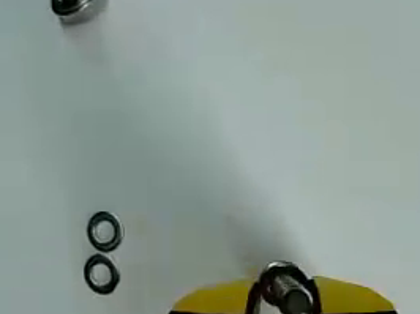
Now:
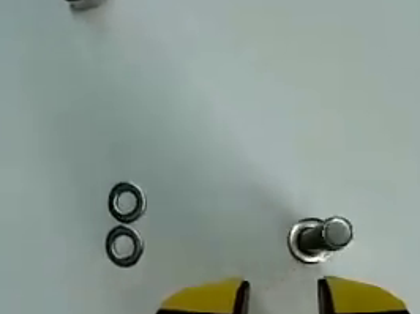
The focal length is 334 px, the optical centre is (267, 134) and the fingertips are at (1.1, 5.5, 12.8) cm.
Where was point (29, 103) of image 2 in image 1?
[16, 116]
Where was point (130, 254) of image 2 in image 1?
[107, 283]
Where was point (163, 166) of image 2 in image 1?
[153, 180]
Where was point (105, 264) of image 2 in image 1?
[84, 288]
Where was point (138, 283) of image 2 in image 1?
[117, 304]
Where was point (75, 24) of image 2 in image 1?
[64, 37]
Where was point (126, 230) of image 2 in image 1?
[103, 258]
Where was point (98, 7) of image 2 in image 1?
[89, 21]
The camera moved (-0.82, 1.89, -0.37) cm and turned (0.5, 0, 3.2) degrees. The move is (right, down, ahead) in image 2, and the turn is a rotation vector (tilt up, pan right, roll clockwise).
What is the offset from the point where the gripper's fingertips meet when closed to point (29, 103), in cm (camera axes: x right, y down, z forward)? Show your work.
Match in image 1: (16, 116)
Lens distortion: too large to triangulate
Depth by eye: about 16.3 cm
Right of the camera: about -14.4 cm
Down from the camera: about -1.9 cm
From the fingertips = (right, down, depth) - fingertips = (-14.4, -1.9, 16.3) - (1.1, 5.5, 12.8) = (-15.5, -7.4, 3.5) cm
Between the fingers? no
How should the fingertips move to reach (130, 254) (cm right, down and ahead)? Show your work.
Match in image 1: (107, 283)
Lens distortion: too large to triangulate
Depth by eye: about 13.8 cm
Right of the camera: about -6.4 cm
Down from the camera: about 5.6 cm
From the fingertips = (right, down, depth) - fingertips = (-6.4, 5.6, 13.8) - (1.1, 5.5, 12.8) = (-7.5, 0.1, 1.0) cm
Between the fingers? no
